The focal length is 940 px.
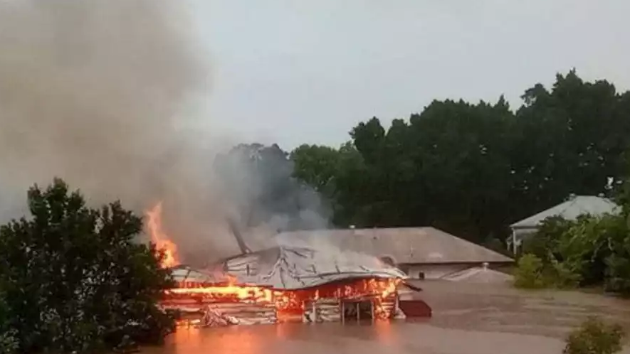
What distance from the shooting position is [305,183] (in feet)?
209

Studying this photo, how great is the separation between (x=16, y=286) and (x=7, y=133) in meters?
9.48

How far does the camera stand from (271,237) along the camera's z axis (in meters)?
31.8

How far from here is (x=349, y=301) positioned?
2542cm

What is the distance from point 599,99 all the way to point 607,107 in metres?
1.20

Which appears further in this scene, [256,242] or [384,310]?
[256,242]

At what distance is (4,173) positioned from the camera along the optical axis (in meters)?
29.4

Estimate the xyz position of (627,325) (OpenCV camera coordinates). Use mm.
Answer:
(8304, 3964, 25323)

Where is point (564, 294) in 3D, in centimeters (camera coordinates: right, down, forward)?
(977, 462, 3726)

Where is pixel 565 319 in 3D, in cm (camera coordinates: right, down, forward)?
(703, 401, 2668)

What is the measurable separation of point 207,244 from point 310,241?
545cm

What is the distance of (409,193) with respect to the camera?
2540 inches

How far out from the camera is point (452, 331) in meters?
23.6

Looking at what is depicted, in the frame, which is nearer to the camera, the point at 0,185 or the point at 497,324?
the point at 497,324

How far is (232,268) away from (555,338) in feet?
31.7

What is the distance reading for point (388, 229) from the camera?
51994 mm

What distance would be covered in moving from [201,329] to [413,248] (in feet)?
89.5

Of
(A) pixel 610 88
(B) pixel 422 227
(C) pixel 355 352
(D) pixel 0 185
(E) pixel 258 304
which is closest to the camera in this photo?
(C) pixel 355 352

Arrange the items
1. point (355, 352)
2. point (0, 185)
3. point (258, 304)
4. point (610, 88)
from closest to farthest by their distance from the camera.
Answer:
point (355, 352) → point (258, 304) → point (0, 185) → point (610, 88)

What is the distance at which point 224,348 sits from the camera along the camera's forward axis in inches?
809

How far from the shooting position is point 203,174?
30464 mm

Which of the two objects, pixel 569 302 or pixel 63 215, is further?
pixel 569 302

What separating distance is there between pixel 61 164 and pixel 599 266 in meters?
23.6
